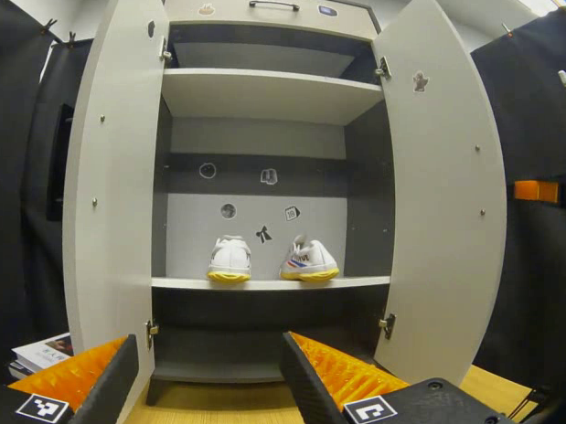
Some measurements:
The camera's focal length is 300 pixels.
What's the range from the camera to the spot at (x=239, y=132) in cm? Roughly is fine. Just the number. 74
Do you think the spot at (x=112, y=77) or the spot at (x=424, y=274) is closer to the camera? spot at (x=112, y=77)
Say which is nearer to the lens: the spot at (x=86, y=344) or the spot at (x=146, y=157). spot at (x=86, y=344)
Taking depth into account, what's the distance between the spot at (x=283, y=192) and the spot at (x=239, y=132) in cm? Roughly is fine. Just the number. 22
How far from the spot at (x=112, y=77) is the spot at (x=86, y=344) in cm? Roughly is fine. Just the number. 32
